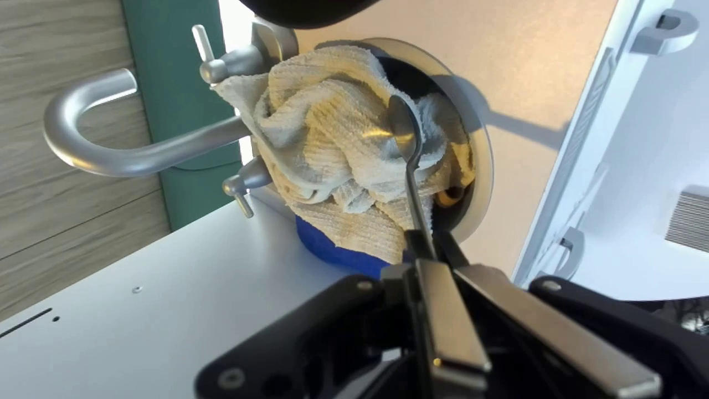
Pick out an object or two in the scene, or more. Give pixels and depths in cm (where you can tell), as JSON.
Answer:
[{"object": "crumpled cloth", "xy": [332, 133], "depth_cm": 25.4}, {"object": "metal spoon", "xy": [407, 138]}, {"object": "curved faucet", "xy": [138, 155], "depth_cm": 29.4}, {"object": "sink", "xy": [482, 166], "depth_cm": 25.2}]

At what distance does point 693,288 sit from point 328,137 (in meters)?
0.679

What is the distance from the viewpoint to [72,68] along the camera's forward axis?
52.64 inches

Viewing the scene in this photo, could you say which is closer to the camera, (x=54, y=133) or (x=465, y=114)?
(x=465, y=114)

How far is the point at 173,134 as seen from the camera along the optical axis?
1.568m

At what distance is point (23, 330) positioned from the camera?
1.103 feet

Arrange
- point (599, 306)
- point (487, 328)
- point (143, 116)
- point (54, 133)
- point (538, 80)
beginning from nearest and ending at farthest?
point (487, 328) < point (599, 306) < point (538, 80) < point (54, 133) < point (143, 116)

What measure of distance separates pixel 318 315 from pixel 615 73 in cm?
26.2

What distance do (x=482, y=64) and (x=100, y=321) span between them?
13.92 inches

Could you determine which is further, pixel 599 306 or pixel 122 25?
pixel 122 25

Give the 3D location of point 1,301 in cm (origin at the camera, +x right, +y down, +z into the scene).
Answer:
(-139.7, 39.5, 160.5)

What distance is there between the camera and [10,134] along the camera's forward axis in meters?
1.310

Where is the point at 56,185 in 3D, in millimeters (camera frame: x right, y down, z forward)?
(-1115, -61, 1514)

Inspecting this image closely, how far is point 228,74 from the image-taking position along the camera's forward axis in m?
0.300

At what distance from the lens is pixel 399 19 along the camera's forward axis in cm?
24.5

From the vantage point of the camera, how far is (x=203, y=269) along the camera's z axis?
382 mm

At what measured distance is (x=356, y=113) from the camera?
245 mm

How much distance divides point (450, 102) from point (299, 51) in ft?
0.401
